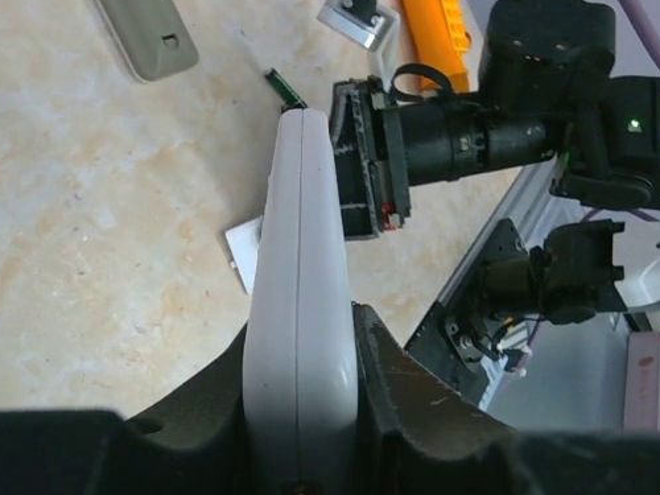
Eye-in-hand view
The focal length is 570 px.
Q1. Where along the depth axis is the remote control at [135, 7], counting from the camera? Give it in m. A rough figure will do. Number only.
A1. 0.36

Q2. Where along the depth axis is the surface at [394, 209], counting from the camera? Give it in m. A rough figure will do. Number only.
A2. 0.37

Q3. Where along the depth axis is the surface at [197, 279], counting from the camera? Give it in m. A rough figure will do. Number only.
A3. 0.38

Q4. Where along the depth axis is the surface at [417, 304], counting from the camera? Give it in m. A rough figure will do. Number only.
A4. 0.55

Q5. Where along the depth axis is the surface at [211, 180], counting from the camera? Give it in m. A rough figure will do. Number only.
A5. 0.40

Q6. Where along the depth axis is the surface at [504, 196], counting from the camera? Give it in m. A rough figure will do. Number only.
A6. 0.70

